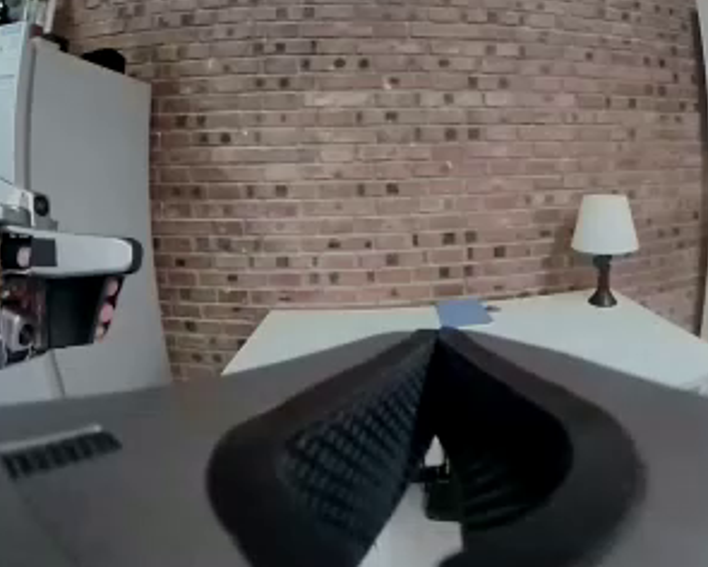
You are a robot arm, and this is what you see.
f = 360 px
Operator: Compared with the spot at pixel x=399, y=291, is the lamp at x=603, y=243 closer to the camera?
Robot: yes
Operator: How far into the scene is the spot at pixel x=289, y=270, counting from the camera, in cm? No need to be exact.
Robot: It's roughly 126 cm from the lens.
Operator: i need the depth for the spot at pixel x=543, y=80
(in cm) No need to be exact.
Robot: Roughly 99 cm.
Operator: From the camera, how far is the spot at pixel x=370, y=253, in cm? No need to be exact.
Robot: Approximately 123 cm.
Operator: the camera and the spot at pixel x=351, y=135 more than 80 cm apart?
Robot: yes
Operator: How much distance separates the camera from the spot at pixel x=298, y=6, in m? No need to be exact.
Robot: Roughly 0.97 m from the viewpoint.
